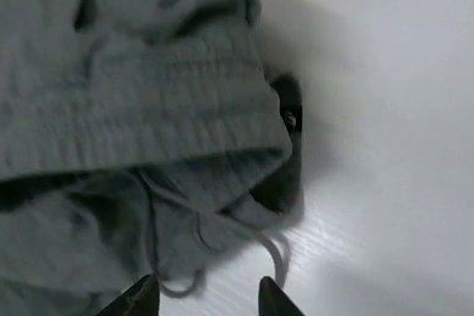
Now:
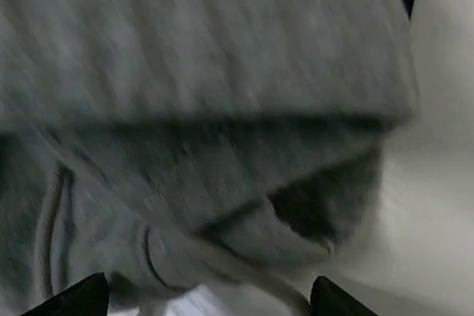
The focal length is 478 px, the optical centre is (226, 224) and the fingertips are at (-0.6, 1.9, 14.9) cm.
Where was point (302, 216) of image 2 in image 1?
[267, 200]
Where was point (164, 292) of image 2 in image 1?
[211, 253]
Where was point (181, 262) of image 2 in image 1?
[217, 233]
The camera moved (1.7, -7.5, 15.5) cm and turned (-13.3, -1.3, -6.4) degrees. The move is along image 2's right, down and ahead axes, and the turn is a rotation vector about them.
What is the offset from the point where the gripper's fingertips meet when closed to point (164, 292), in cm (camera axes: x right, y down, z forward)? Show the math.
Same point in image 1: (211, 253)
Lens distortion: small
Without the rotation = (211, 253) rotated by (13.3, 1.3, 6.4) degrees = (225, 140)
Shift in y = 140 − 292 = -152 px
Pixels from centre = 140 − 224 = -84 px
Depth = (focal length × move down − pixels from centre × move ahead) ÷ shift = (478 × (-7.5) − (-84) × 15.5) ÷ (-152) = (-3585 − (-1302)) ÷ (-152) = -2283 ÷ (-152) = 15.0 cm
Right of the camera = (x − centre x) × depth ÷ focal length = (164 − 226) × 15.0 ÷ 478 = -1.9 cm
Down from the camera = (y − centre y) × depth ÷ focal length = (292 − 224) × 15.0 ÷ 478 = 2.1 cm
Offset = (right, down, depth) − fingertips = (-1.9, 2.1, 15.0) − (-0.6, 1.9, 14.9) = (-1.3, 0.2, 0.1) cm
Would closing now pinch that exact spot? yes
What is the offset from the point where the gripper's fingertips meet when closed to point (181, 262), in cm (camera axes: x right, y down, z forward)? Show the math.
Same point in image 1: (217, 233)
Lens distortion: small
Without the rotation = (217, 233) rotated by (13.3, 1.3, 6.4) degrees = (233, 120)
Shift in y = 120 − 262 = -142 px
Pixels from centre = 120 − 224 = -104 px
Depth = (focal length × move down − pixels from centre × move ahead) ÷ shift = (478 × (-7.5) − (-104) × 15.5) ÷ (-142) = (-3585 − (-1612)) ÷ (-142) = -1973 ÷ (-142) = 13.9 cm
Right of the camera = (x − centre x) × depth ÷ focal length = (181 − 226) × 13.9 ÷ 478 = -1.3 cm
Down from the camera = (y − centre y) × depth ÷ focal length = (262 − 224) × 13.9 ÷ 478 = 1.1 cm
Offset = (right, down, depth) − fingertips = (-1.3, 1.1, 13.9) − (-0.6, 1.9, 14.9) = (-0.7, -0.8, -1.0) cm
Would closing now pinch that exact spot? maybe
